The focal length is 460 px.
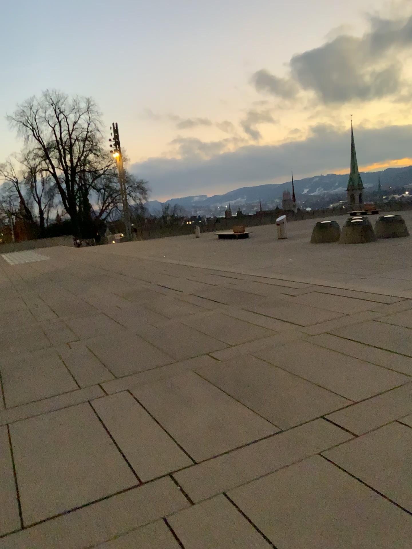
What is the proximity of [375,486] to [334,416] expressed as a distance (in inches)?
35.9

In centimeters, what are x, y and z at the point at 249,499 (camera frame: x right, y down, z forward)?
(26, 137, 270)

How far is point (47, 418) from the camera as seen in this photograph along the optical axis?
163 inches

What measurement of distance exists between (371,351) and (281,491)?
245 centimetres

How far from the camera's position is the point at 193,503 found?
8.95ft

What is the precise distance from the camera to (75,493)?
2969 mm

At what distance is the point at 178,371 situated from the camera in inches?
196

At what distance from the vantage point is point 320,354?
195 inches

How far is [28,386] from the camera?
4945 millimetres

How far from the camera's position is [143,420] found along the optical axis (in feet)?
12.8

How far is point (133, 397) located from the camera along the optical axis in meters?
4.43

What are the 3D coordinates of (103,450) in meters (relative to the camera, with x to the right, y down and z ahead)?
(-0.78, 1.39, 3.48)

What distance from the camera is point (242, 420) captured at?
3.71 m

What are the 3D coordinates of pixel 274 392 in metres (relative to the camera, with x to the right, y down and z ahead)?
(0.64, 1.13, 4.17)

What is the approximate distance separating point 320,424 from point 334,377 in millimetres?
910
